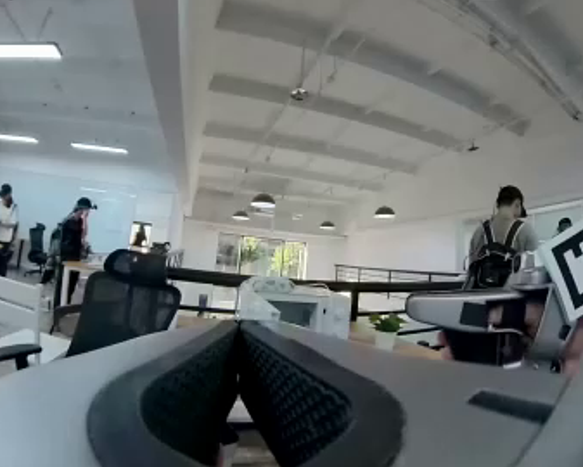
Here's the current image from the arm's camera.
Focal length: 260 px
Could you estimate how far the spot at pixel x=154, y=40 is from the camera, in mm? It's 961 millimetres away.
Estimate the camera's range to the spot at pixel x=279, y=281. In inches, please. About 44 inches from the camera.
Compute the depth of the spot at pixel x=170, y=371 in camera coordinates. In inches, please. About 3 inches.
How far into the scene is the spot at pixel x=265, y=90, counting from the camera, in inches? 146 inches from the camera.
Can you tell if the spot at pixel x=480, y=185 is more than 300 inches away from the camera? No
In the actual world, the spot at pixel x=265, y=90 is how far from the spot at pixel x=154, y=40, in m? Best guess: 3.06 metres.
